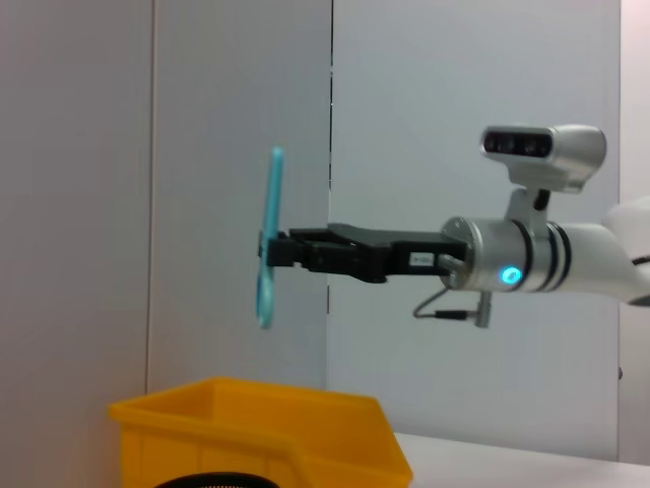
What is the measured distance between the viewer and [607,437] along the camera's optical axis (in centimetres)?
77.9

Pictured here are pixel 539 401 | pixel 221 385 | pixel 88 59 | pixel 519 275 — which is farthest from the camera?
pixel 539 401

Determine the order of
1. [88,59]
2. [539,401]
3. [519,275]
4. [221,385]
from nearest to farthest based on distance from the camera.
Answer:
1. [519,275]
2. [88,59]
3. [221,385]
4. [539,401]

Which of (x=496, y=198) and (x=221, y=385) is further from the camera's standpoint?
(x=496, y=198)

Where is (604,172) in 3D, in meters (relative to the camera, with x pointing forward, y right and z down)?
(0.783, 0.359, -0.094)

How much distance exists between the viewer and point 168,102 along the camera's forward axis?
2.021 feet

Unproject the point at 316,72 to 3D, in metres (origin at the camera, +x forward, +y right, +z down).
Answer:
(0.908, -0.002, -0.255)

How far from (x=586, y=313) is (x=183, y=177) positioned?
20.75 inches

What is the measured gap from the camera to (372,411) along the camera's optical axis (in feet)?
1.784

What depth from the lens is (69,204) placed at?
50.9cm

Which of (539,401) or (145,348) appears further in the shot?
(539,401)

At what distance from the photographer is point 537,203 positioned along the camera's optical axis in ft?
1.527

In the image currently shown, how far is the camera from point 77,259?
0.516m

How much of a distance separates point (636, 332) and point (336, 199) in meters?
1.761

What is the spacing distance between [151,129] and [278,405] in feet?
0.950

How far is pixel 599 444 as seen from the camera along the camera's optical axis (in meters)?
0.784

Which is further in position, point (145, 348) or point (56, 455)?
point (145, 348)

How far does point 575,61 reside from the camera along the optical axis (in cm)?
80.0

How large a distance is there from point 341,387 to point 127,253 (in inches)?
18.82

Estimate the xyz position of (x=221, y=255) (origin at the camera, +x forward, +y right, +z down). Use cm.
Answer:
(69.6, -10.8, 1.0)

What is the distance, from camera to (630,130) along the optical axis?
2222 millimetres

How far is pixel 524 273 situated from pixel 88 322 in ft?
1.168

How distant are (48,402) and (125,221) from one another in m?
0.167
